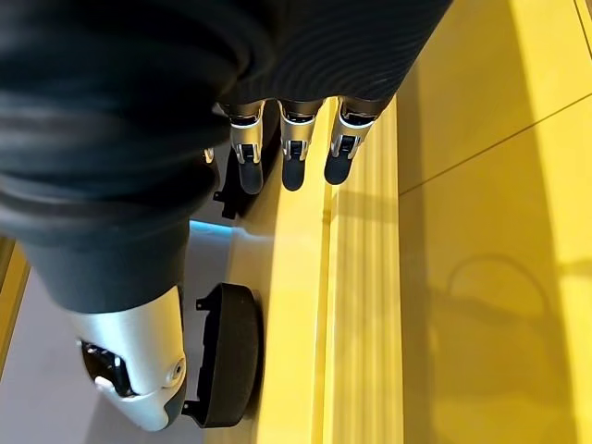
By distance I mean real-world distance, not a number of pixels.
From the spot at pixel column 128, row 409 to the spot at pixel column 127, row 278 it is 5 cm.
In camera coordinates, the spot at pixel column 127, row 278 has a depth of 6 cm.
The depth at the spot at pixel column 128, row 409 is 9 cm.
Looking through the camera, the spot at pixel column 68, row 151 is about 4 cm away.
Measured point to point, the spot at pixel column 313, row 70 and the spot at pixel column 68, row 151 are 6 cm apart.
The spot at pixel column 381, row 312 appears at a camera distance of 15 cm.
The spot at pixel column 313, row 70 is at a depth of 7 cm.
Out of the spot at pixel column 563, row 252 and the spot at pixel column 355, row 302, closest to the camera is the spot at pixel column 355, row 302.
